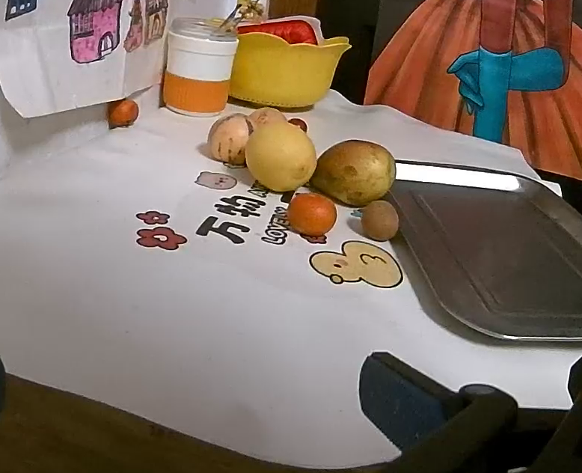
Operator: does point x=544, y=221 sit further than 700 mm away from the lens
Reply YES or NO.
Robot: NO.
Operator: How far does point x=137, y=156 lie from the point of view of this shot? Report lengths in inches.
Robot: 18.1 in.
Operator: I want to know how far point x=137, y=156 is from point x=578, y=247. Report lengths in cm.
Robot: 39.3 cm.
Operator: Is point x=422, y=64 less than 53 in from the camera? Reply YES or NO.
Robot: YES.
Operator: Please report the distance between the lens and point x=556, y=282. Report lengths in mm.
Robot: 376 mm.
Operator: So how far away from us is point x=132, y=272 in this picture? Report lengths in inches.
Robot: 11.2 in.
